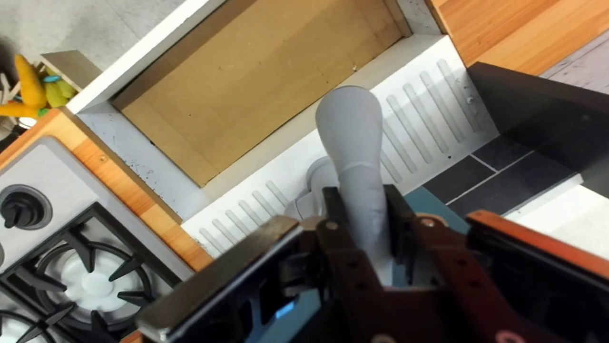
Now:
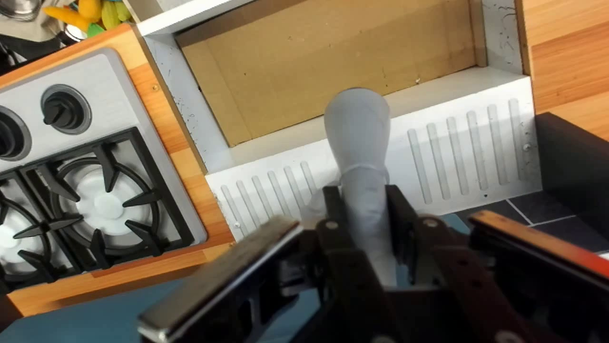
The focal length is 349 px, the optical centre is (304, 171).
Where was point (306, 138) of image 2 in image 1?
[264, 158]
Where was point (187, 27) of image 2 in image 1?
[120, 90]
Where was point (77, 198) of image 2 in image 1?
[63, 287]
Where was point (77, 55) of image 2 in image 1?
[17, 152]
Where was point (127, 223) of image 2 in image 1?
[120, 295]
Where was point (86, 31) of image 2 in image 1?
[37, 118]
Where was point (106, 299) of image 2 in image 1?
out of view
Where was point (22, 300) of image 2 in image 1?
out of view
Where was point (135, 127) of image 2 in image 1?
[96, 203]
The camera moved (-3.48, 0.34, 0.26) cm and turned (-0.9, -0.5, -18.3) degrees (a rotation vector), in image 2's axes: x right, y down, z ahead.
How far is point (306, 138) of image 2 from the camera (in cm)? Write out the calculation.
Same point in image 1: (264, 158)
Lens distortion: small
With the camera's turn undone = (264, 158) rotated by (0.9, 0.5, 18.3) degrees = (274, 141)
Shift in x = 274 − 306 = -32 px
Pixels from centre = 274 − 304 = -30 px
Depth = (focal length × move right − pixels from centre × move ahead) ÷ shift = (349 × (-3.48) − (-30) × 0.26) ÷ (-32) = (-1214.52 − (-7.8)) ÷ (-32) = -1206.72 ÷ (-32) = 37.7 cm
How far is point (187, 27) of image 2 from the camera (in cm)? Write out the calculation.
Same point in image 1: (120, 90)
Lens distortion: small
With the camera's turn undone = (120, 90) rotated by (0.9, 0.5, 18.3) degrees = (158, 31)
Shift in x = 158 − 187 = -29 px
Pixels from centre = 158 − 304 = -146 px
Depth = (focal length × move right − pixels from centre × move ahead) ÷ shift = (349 × (-3.48) − (-146) × 0.26) ÷ (-29) = (-1214.52 − (-37.96)) ÷ (-29) = -1176.56 ÷ (-29) = 40.6 cm
